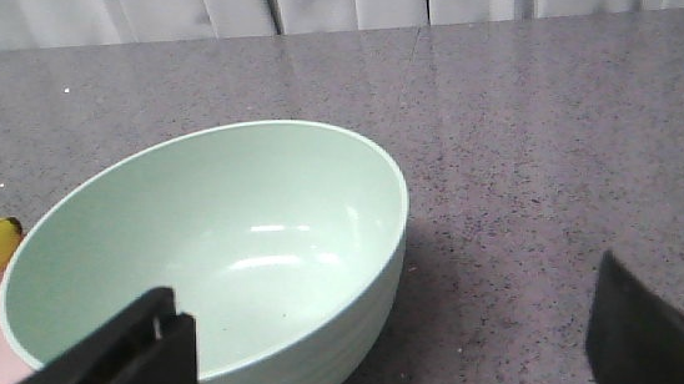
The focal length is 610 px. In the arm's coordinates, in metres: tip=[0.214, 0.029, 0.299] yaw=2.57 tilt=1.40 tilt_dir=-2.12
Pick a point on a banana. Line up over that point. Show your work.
Banana: at (0, 233)
Where the gripper would land: below the image
Offset right in the image ≈ -0.284 m
Offset up in the image ≈ 0.257 m
Image right, in the arm's axes = (cos(yaw), sin(yaw)) = (cos(2.57), sin(2.57)) = (-0.841, 0.541)
Image up, in the arm's axes = (-sin(yaw), cos(yaw)) = (-0.541, -0.841)
Move = offset right × image right + offset up × image up = -0.284 × (-0.841, 0.541) + 0.257 × (-0.541, -0.841) = (0.100, -0.370) m
Goal = tip + move = (0.214, 0.029) + (0.100, -0.370) = (0.314, -0.341) m
Length of the move = √(0.100² + (-0.370)²) = 0.383 m
Lined up before the move (within 0.02 m)? 0.383 ≥ 0.02, so no
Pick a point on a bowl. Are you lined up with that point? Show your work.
Bowl: at (270, 221)
Where the gripper would land: below the image
Offset right in the image ≈ -0.097 m
Offset up in the image ≈ 0.248 m
Image right, in the arm's axes = (cos(yaw), sin(yaw)) = (cos(2.57), sin(2.57)) = (-0.841, 0.541)
Image up, in the arm's axes = (-sin(yaw), cos(yaw)) = (-0.541, -0.841)
Move = offset right × image right + offset up × image up = -0.097 × (-0.841, 0.541) + 0.248 × (-0.541, -0.841) = (-0.053, -0.261) m
Goal = tip + move = (0.214, 0.029) + (-0.053, -0.261) = (0.161, -0.232) m
Length of the move = √((-0.053)² + (-0.261)²) = 0.266 m
Lined up (within 0.02 m)? 0.266 ≥ 0.02, so no
